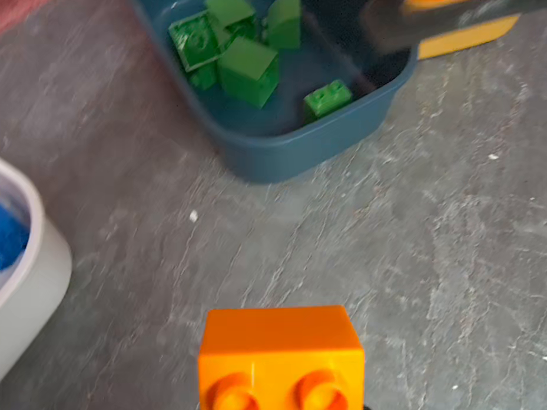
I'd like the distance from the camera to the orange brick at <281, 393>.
7.5 cm

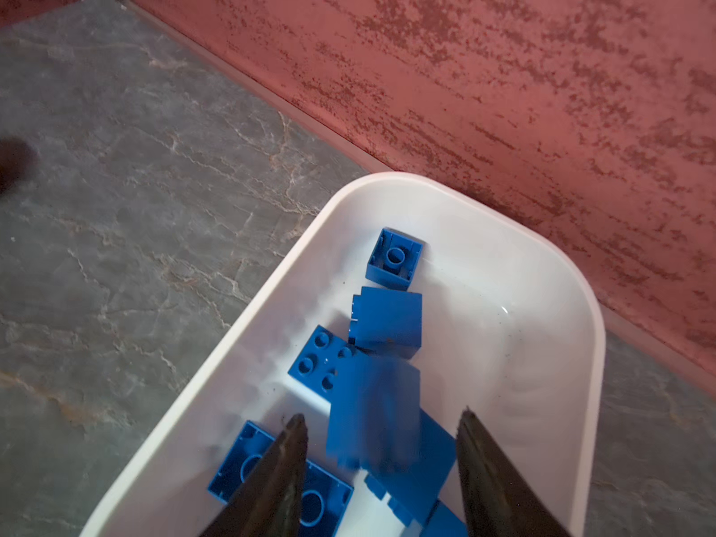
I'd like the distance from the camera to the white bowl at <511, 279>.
19.7 cm

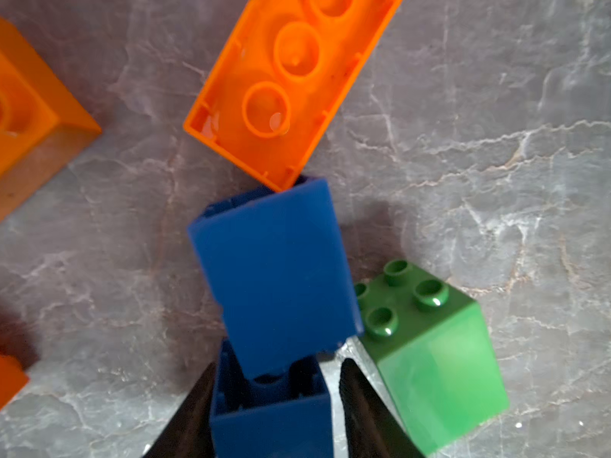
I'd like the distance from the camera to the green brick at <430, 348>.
7.3 cm

